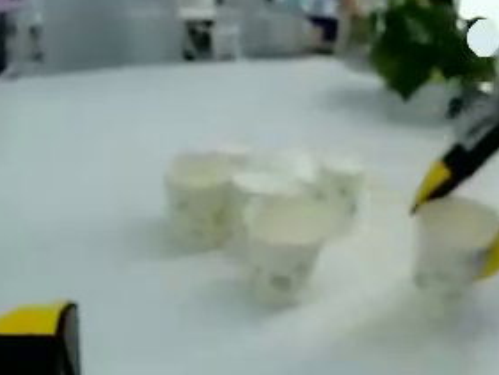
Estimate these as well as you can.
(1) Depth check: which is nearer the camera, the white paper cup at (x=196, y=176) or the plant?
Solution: the white paper cup
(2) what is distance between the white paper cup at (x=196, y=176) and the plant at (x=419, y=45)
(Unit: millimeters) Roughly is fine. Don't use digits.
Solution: five hundred sixty-eight millimetres
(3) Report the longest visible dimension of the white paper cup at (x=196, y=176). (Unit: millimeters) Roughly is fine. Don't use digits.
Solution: ninety-eight millimetres
